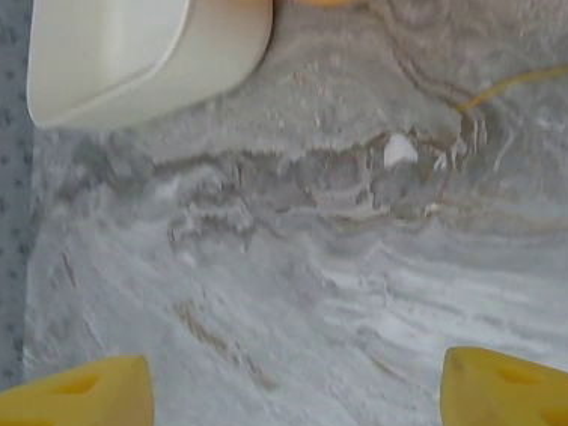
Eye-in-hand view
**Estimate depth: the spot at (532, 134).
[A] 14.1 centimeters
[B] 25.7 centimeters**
B

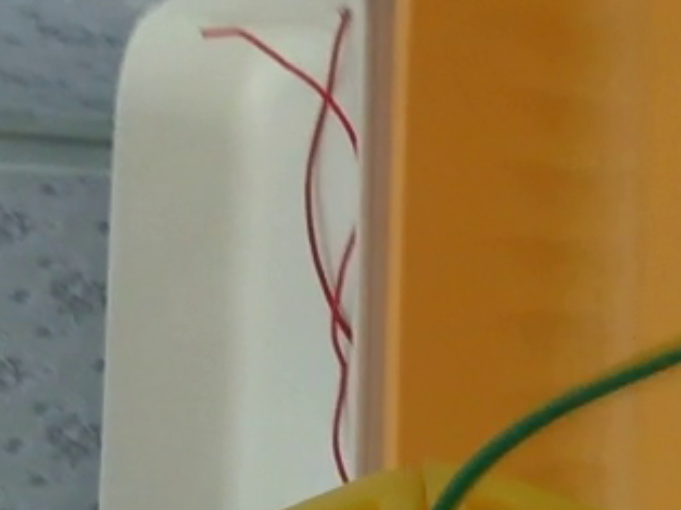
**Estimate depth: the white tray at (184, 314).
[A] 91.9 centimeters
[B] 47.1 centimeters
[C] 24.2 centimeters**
B

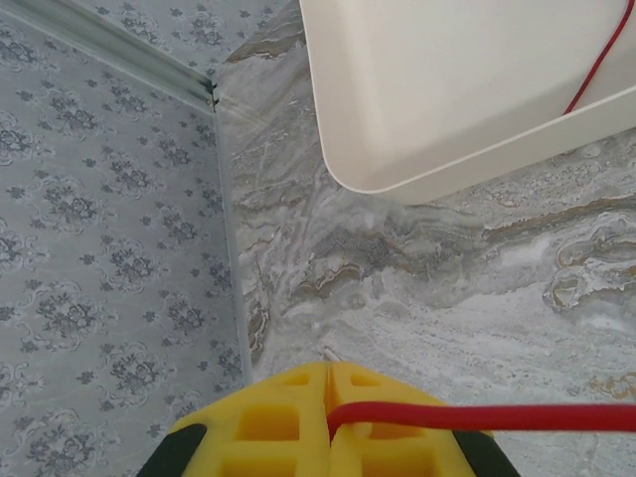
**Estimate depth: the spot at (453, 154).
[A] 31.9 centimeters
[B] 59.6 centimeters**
A

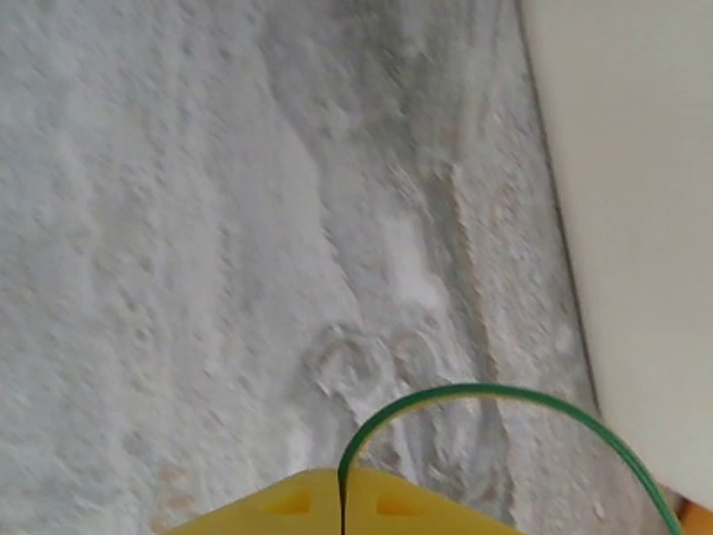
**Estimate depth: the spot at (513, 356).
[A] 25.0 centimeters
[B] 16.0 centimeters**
A

